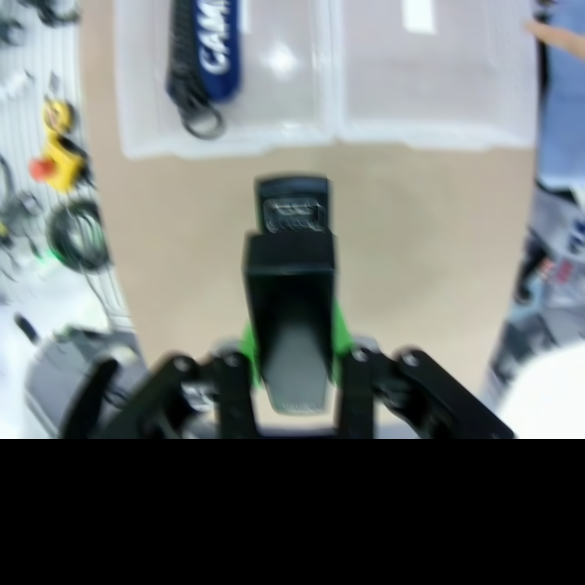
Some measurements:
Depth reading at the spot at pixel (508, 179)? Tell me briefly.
The camera is 36 centimetres from the spot at pixel (508, 179).
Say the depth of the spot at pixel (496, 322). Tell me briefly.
Roughly 43 centimetres from the viewpoint.
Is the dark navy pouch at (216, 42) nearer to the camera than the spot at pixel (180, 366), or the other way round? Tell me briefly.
The spot at pixel (180, 366) sits closer.
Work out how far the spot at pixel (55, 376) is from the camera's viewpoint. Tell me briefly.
Maybe 171 centimetres.
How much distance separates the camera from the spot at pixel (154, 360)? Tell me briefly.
51 centimetres, roughly.
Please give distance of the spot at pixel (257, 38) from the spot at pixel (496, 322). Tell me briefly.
51 centimetres
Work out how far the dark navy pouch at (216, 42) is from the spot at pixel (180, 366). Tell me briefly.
Close to 31 centimetres.
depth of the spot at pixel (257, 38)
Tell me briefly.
Roughly 33 centimetres from the viewpoint.
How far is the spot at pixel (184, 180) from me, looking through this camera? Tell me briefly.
39 centimetres or so.
